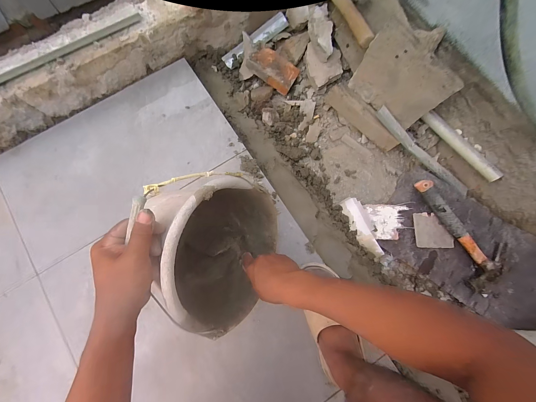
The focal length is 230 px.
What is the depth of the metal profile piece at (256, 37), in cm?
71.5
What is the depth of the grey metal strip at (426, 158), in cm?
63.0
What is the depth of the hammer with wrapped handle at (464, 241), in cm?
57.2
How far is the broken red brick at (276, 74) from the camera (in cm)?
68.8
